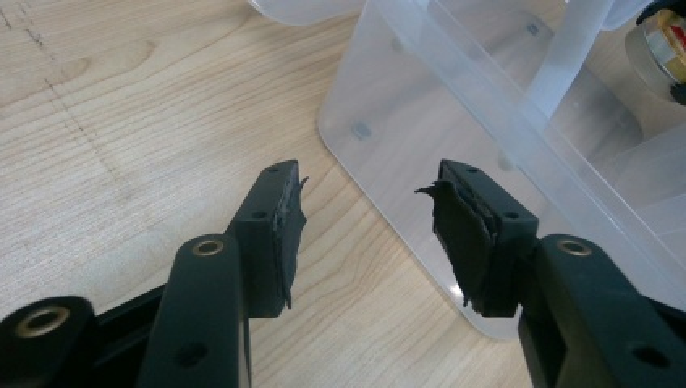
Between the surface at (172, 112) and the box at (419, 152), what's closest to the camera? The box at (419, 152)
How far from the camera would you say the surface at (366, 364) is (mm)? Roughly 164 mm
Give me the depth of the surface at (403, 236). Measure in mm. Roughly 198 mm
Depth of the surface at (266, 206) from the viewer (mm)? Roughly 85 mm
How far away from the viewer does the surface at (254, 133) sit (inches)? Roughly 7.7 in
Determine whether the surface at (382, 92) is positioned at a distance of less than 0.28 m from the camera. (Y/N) Y
